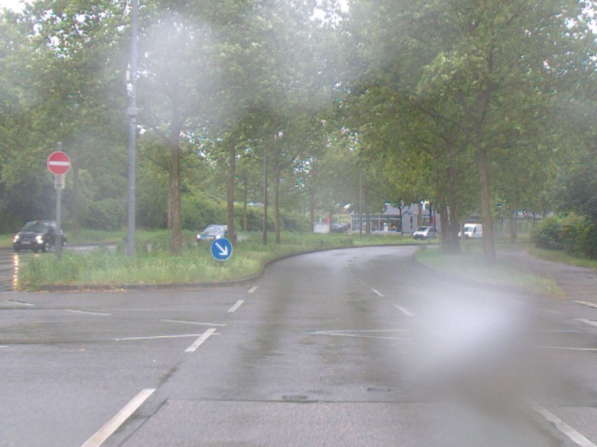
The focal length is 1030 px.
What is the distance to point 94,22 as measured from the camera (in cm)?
3828

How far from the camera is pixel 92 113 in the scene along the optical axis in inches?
1380

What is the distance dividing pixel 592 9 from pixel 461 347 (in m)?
27.7

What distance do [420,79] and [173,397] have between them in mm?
29924

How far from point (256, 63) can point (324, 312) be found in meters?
22.1

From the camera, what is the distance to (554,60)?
112 feet

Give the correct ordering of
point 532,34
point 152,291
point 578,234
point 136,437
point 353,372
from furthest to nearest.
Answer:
point 578,234 → point 532,34 → point 152,291 → point 353,372 → point 136,437

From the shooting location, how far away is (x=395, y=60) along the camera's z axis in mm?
36868

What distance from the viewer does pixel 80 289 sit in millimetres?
25021

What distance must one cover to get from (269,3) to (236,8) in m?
2.78

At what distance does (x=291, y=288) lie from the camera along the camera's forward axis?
91.8ft

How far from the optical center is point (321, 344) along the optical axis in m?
13.4

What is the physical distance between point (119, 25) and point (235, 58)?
379 cm

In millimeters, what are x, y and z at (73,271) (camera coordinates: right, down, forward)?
(-5497, 1123, 25654)

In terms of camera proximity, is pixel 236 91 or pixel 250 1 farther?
pixel 236 91

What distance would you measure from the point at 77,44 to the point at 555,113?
16253 millimetres

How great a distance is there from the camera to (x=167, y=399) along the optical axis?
9.11 m

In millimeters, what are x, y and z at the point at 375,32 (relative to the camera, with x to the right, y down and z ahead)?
(2755, -6532, 36782)

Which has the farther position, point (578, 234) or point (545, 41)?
point (578, 234)

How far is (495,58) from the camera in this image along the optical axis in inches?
1350

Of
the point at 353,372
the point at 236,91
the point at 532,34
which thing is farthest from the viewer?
the point at 236,91

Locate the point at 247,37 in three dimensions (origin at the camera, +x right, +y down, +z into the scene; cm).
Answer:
(-163, -571, 3337)

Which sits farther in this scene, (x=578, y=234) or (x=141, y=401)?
(x=578, y=234)
